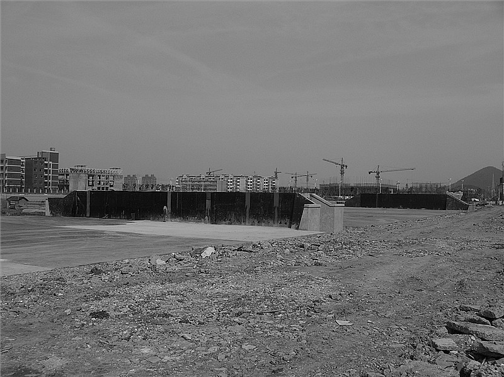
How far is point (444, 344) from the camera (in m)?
5.755
